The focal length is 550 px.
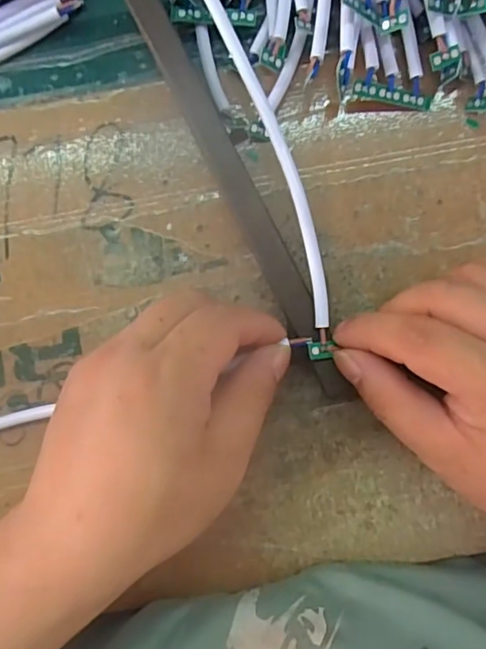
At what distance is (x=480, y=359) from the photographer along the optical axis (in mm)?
207

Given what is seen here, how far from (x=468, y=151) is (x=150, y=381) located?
0.195 meters

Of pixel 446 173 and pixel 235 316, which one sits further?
pixel 446 173

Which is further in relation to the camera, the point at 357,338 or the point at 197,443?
the point at 357,338

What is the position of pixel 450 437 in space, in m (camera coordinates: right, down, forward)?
(0.084, 0.046, 0.224)

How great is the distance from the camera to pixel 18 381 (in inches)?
11.24

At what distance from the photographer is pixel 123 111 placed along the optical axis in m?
0.279

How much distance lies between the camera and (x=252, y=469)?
0.922 feet

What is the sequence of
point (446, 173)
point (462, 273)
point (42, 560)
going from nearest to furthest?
point (42, 560) → point (462, 273) → point (446, 173)

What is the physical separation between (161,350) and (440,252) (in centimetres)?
15.3

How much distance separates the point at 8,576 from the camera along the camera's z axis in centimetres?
20.6

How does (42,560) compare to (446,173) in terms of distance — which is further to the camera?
(446,173)

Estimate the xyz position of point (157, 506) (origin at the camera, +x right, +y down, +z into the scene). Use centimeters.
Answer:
(-3.0, 6.4, 19.7)

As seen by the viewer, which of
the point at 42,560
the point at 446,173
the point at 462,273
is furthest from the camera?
the point at 446,173

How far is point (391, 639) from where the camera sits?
0.805 ft

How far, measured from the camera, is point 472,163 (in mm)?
272

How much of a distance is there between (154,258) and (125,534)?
0.137 meters

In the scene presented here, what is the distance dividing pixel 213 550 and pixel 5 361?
0.143 m

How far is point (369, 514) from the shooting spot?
0.911 feet

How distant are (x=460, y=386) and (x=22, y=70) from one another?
0.262 m

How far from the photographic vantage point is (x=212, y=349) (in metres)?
0.212

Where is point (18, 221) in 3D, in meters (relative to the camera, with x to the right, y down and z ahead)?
(-0.115, -0.053, 0.283)
